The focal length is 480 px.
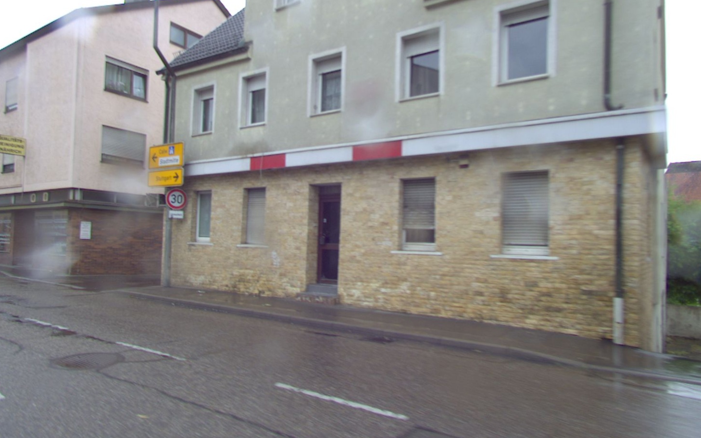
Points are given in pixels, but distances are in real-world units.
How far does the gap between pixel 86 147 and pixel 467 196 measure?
14749mm

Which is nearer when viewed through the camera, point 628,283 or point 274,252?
point 628,283

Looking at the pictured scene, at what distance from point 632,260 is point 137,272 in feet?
57.7

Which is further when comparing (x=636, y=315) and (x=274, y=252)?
(x=274, y=252)

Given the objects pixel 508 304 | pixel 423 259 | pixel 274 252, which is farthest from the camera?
pixel 274 252

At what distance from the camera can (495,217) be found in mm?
8997

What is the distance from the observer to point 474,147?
353 inches

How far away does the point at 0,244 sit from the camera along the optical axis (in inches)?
824

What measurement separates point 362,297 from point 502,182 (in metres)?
3.67

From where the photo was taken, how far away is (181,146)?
13.1 m

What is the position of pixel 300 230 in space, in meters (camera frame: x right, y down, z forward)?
(-1.20, 0.27, 11.41)

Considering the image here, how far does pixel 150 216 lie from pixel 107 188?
2267 millimetres

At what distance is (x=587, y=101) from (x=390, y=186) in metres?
3.86

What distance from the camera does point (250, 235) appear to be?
12.6m

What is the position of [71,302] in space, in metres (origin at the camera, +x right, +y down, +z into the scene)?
(-6.51, 1.89, 10.76)

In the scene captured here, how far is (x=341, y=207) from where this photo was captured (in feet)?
36.8

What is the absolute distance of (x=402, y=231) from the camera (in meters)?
10.1

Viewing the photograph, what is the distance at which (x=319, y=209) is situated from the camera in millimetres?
11716

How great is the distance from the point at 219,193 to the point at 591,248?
908cm

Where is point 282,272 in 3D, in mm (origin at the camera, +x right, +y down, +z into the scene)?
(-1681, 1276, 11639)

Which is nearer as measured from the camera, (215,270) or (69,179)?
(215,270)

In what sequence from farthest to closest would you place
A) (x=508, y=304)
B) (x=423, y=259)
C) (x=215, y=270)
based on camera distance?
(x=215, y=270) > (x=423, y=259) > (x=508, y=304)

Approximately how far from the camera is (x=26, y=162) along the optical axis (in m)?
19.0
